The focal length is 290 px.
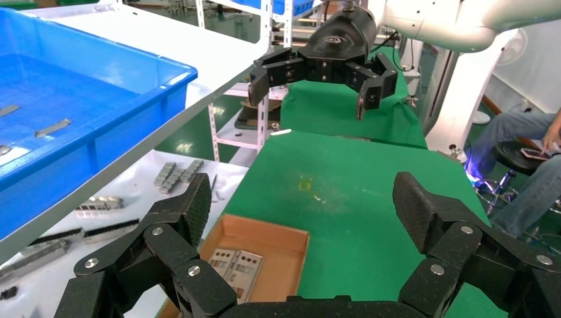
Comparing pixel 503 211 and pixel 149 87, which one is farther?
pixel 503 211

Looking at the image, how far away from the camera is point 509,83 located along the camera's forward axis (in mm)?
3014

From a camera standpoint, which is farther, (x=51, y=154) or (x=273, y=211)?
(x=273, y=211)

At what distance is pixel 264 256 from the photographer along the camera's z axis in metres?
0.564

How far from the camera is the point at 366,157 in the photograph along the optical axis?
2.908ft

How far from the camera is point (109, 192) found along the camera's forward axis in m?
0.884

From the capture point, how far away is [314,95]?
4.711ft

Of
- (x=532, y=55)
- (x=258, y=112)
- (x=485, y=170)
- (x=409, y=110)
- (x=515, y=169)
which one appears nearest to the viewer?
(x=258, y=112)

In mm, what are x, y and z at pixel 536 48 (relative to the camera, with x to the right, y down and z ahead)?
(2431, -1094, 2724)

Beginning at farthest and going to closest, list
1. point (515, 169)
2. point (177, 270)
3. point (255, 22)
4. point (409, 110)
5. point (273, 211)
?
1. point (255, 22)
2. point (515, 169)
3. point (409, 110)
4. point (273, 211)
5. point (177, 270)

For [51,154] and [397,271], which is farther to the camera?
[397,271]

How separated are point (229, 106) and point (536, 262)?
2.541 m

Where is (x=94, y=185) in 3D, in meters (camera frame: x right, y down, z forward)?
(-0.197, 0.024, 0.300)

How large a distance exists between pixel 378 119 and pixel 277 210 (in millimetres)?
951

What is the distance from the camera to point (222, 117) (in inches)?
92.15

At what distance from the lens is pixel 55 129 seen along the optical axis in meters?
0.361

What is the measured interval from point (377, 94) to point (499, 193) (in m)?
2.191

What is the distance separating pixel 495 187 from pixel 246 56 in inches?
86.16

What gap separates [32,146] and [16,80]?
0.192 meters

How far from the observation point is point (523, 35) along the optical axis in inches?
109.54

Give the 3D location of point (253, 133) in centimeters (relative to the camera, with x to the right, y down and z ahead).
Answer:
(-19.2, -20.0, 197.3)

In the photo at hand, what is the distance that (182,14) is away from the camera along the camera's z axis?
4.067m

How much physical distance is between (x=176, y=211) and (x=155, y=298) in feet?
1.867
